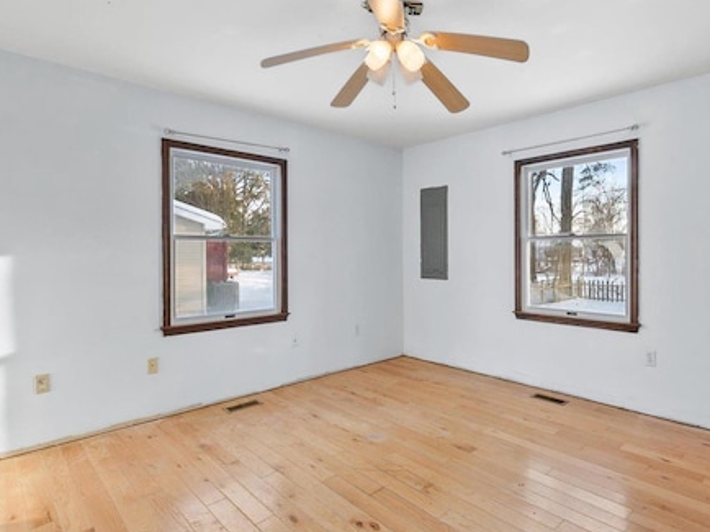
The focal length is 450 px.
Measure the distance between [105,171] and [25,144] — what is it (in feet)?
1.46

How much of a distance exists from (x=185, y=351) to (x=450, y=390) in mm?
2229

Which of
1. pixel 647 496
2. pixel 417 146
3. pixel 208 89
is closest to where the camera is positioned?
pixel 647 496

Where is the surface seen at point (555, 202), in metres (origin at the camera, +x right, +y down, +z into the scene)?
(1.82, -0.58, 3.84)

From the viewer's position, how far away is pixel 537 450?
273cm

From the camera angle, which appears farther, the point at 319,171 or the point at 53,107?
the point at 319,171

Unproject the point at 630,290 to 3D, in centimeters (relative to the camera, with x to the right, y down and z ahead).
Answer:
(215, 19, 329)

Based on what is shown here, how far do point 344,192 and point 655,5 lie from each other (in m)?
3.06

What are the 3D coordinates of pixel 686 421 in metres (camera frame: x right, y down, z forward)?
(2.37, 1.11, 3.01)

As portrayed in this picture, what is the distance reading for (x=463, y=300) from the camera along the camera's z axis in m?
4.54

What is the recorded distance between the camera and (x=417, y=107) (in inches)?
143

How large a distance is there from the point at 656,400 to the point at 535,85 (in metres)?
2.50

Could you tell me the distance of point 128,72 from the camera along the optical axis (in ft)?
10.3

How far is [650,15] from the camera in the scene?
83.2 inches

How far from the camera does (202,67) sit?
299 centimetres

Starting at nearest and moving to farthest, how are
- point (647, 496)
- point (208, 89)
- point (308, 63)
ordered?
point (647, 496) → point (308, 63) → point (208, 89)

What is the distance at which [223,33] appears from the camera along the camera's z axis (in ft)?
8.20

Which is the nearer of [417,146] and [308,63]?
[308,63]

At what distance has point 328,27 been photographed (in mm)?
2344

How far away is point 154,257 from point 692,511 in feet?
11.9

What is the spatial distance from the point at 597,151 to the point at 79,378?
4.18 metres

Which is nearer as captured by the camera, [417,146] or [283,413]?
[283,413]

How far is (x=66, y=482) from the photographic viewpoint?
2.62 meters
